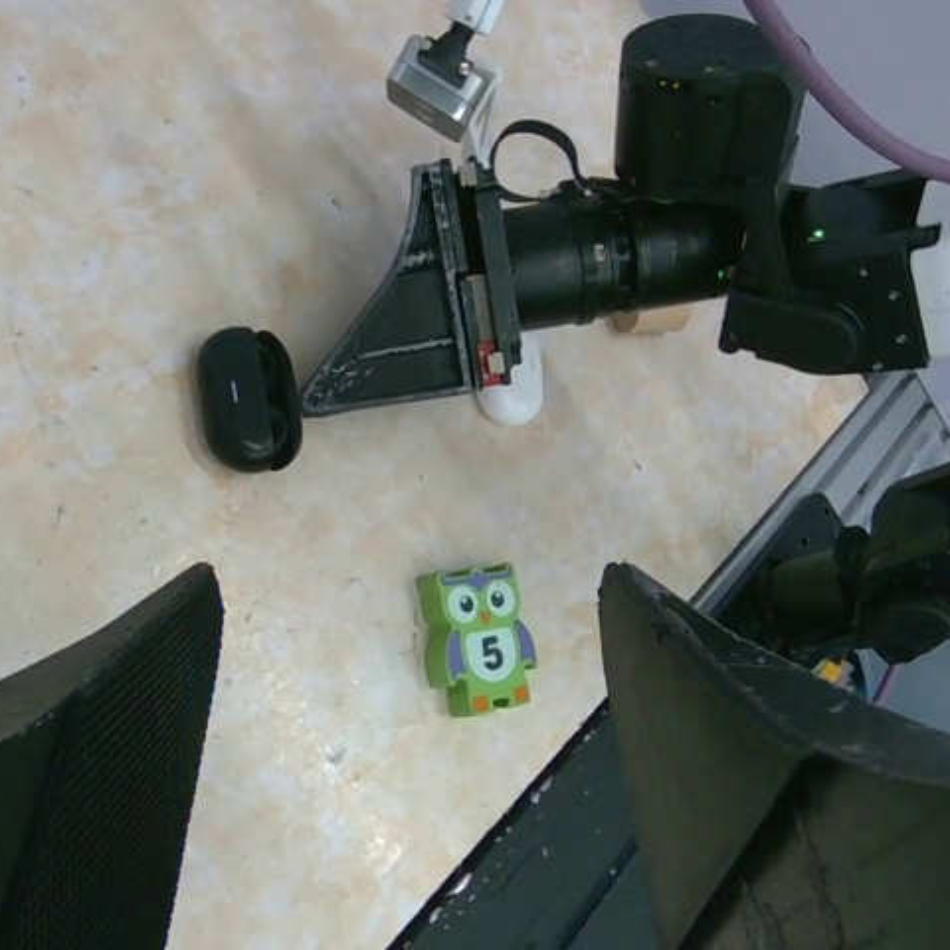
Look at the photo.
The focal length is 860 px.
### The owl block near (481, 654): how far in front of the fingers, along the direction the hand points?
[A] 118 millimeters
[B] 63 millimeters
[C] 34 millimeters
[A] 118 millimeters

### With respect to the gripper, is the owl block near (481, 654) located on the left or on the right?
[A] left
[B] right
[B] right

